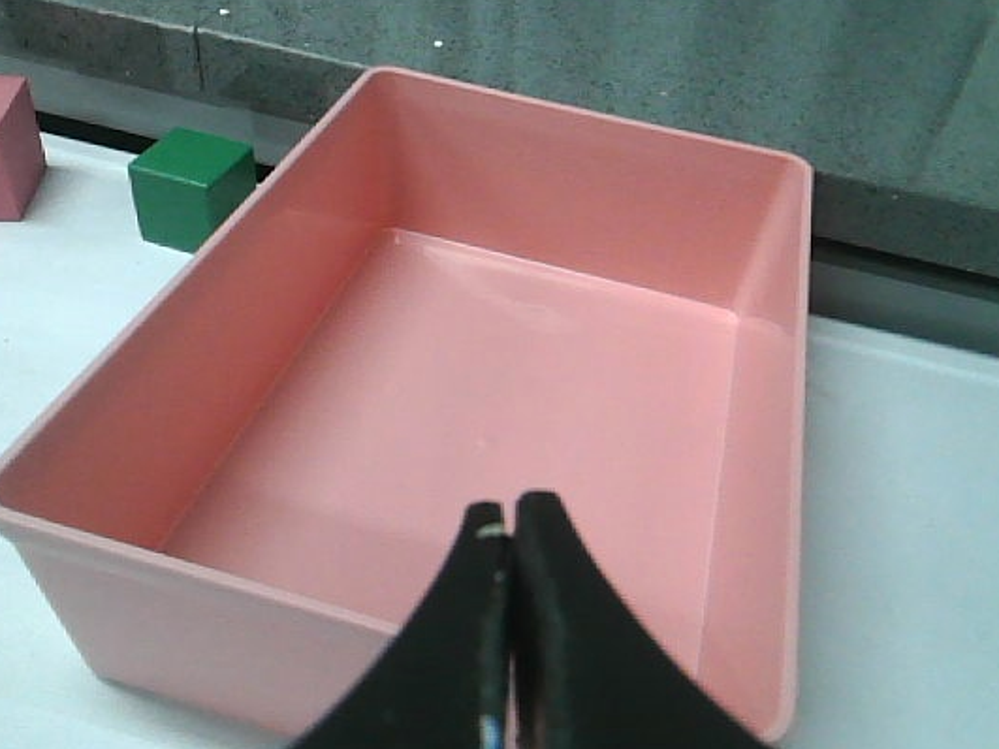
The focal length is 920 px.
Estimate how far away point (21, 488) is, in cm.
28.9
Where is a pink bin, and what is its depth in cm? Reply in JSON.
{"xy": [484, 294], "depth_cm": 52.1}
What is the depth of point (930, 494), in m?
0.452
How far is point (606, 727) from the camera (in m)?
0.067
